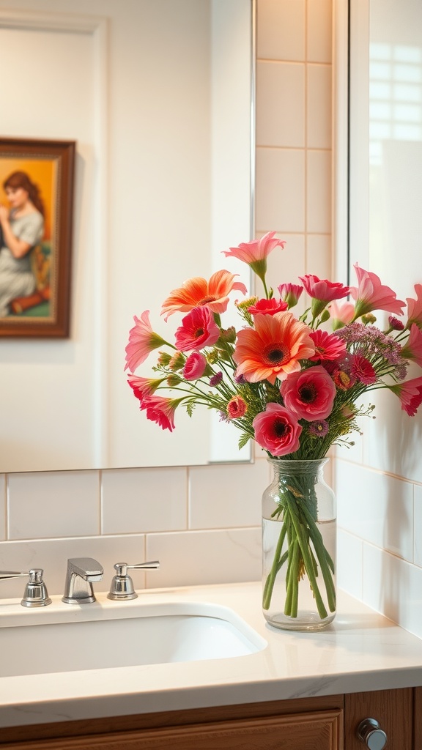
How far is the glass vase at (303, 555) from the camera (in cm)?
111.5
